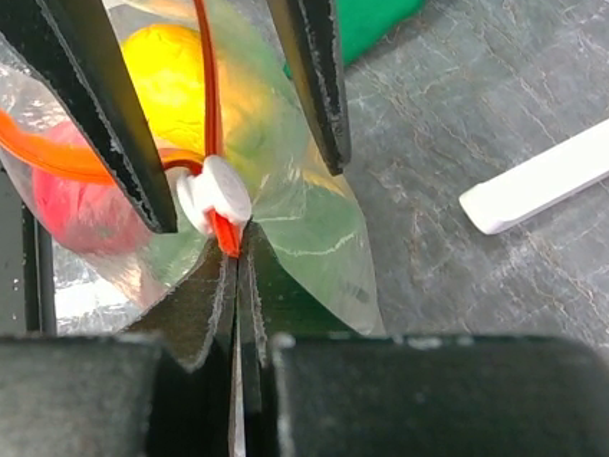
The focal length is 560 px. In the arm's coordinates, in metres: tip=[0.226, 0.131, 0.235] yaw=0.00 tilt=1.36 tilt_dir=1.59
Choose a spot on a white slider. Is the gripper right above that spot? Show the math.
White slider: at (216, 190)
Where the gripper would land: (240, 242)
Error right in the image ≈ -0.002 m
Error up in the image ≈ 0.005 m
Image right, in the arm's axes = (cos(yaw), sin(yaw)) = (cos(0.00), sin(0.00)) = (1.000, 0.000)
Image up, in the arm's axes = (-sin(yaw), cos(yaw)) = (0.000, 1.000)
Move = error right × image right + error up × image up = -0.002 × (1.000, 0.000) + 0.005 × (0.000, 1.000) = (-0.002, 0.005) m
Goal = tip + move = (0.226, 0.131) + (-0.002, 0.005) = (0.224, 0.136) m
Length of the move = √((-0.002)² + 0.005²) = 0.005 m
Lined up (within 0.02 m)? 0.005 < 0.02, so yes
